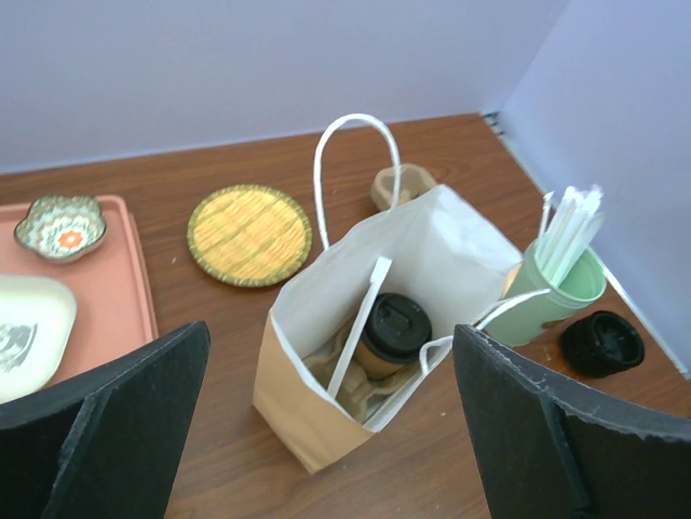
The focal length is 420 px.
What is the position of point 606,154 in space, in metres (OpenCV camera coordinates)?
(0.487, -0.209, 0.800)

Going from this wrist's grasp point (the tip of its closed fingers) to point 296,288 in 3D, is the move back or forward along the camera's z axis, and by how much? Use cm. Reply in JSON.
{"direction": "forward", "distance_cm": 18.1}

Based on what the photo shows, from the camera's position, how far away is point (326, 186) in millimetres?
731

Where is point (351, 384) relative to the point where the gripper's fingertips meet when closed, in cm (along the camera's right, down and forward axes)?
(0.7, 12.3, 36.2)

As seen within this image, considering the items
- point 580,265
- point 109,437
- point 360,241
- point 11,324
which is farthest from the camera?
point 580,265

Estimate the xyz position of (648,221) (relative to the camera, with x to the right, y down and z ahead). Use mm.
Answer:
(539, -76, 758)

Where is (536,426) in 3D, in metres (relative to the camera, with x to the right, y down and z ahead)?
(0.037, 0.033, 0.084)

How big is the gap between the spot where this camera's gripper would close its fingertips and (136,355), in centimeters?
6.2

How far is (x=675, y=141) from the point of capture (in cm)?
69.3

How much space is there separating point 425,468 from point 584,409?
0.505 m

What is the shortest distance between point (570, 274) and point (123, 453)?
0.627 meters

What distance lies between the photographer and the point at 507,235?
2.540 ft

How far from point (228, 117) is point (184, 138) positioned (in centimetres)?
8.1

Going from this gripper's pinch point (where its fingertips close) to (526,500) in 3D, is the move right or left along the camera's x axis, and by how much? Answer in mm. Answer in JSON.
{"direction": "right", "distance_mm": 45}

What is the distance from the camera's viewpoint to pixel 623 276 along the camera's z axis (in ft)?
2.702

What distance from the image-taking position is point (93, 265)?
1.786ft

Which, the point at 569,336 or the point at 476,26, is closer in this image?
the point at 569,336

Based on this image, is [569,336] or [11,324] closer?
[11,324]

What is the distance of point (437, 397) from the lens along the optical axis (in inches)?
22.73

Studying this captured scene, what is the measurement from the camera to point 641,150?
741 millimetres

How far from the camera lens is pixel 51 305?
487 mm

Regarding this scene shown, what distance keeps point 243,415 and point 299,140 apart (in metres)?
0.493

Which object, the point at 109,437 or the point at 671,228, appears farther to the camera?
the point at 671,228

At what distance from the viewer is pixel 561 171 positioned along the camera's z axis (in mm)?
895

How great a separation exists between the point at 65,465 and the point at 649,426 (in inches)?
3.88

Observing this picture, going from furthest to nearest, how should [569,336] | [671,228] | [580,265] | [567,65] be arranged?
[567,65], [671,228], [569,336], [580,265]

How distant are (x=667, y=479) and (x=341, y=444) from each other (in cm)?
30.4
